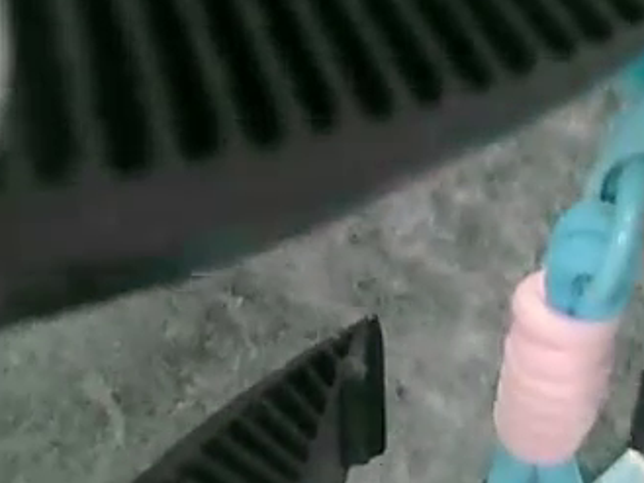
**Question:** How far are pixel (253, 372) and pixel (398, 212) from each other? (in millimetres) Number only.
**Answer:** 41

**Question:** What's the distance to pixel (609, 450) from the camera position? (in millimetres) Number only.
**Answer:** 164

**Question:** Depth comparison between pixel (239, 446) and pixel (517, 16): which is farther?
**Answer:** pixel (239, 446)

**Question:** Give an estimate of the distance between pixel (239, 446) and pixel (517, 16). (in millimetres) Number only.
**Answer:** 65

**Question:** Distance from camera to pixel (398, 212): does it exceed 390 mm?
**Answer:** No

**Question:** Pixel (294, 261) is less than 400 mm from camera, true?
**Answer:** Yes

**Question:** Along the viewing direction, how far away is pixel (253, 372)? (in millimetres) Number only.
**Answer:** 172

